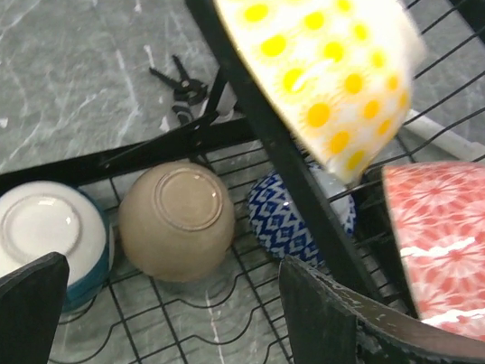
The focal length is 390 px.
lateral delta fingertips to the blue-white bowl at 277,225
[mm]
right: 93

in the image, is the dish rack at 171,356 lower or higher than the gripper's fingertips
lower

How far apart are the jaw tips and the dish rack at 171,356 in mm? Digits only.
238

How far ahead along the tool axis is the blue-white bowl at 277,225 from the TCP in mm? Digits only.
154

